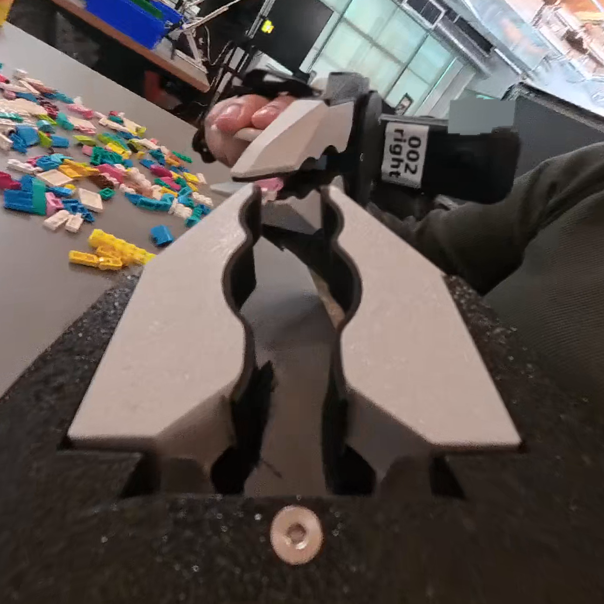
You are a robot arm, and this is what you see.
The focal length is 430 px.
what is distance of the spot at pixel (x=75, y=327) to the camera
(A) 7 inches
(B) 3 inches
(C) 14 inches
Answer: (B)
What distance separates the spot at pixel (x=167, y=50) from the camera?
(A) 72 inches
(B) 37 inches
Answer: (A)
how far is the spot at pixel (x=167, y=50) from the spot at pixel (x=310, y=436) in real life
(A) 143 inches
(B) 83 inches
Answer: (B)
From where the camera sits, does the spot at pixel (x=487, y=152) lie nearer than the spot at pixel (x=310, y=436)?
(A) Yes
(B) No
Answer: (A)
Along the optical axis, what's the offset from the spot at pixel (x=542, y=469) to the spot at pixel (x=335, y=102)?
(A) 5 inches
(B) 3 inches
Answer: (A)
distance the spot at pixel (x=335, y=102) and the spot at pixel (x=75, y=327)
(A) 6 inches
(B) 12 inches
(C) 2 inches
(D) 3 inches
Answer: (A)
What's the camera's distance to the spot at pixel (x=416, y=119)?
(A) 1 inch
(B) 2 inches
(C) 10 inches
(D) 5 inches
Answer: (C)
